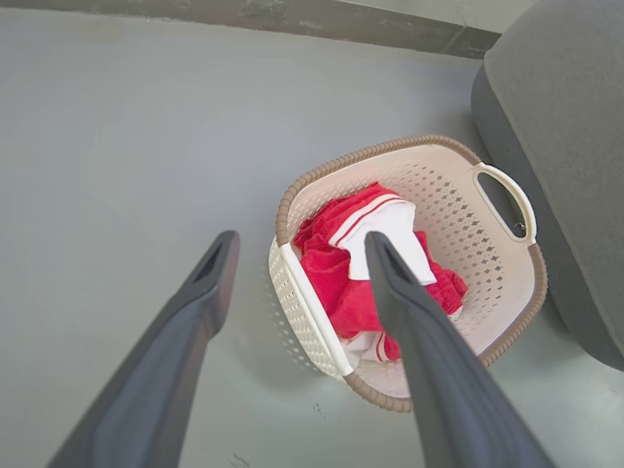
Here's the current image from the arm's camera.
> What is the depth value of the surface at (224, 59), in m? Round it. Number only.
0.48
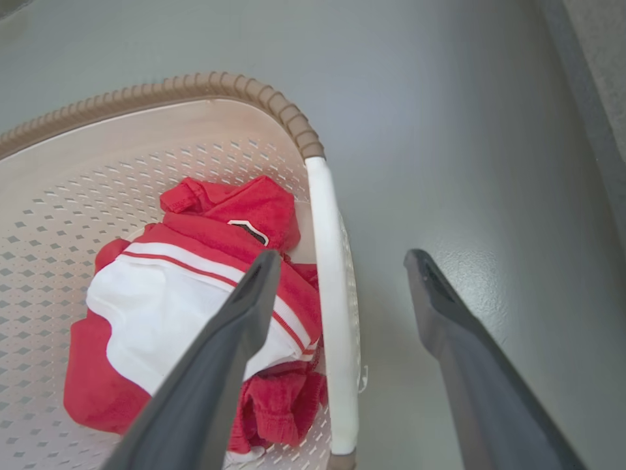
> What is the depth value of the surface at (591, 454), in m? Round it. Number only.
0.19
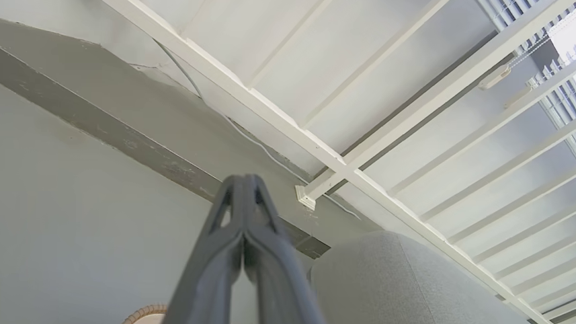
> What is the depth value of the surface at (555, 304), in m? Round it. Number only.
1.61
